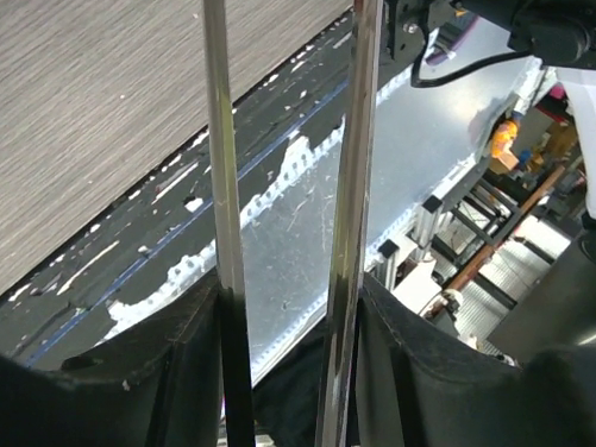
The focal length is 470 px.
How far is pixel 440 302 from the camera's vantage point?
104.0 cm

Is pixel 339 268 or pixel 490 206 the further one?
pixel 490 206

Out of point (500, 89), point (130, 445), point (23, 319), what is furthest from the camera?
point (500, 89)

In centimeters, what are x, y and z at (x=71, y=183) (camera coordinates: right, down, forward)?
(-12.1, -2.1, 24.8)

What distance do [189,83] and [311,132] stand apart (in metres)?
0.145

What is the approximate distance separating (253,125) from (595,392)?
31.1 centimetres

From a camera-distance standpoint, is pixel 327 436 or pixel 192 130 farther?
pixel 192 130

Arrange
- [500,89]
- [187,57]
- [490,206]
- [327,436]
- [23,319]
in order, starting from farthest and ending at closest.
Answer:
[490,206] > [500,89] > [23,319] > [187,57] > [327,436]

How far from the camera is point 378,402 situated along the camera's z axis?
9.0cm

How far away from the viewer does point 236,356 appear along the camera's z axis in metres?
0.120

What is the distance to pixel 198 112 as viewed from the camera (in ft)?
0.928

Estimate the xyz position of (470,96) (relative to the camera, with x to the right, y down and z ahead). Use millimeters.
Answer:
(232, -171, 626)

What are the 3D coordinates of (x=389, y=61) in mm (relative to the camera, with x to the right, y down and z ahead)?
(79, -140, 403)

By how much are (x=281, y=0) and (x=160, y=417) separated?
26.1 cm

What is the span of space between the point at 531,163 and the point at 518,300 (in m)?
1.346

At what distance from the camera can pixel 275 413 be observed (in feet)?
3.678

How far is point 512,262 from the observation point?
12.617 ft

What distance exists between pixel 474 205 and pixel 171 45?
123.90 inches

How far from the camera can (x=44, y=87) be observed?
204 mm

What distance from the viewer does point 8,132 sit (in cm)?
20.5

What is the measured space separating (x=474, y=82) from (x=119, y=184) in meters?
0.494

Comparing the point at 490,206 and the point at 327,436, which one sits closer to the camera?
the point at 327,436

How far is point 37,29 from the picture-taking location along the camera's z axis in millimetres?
186
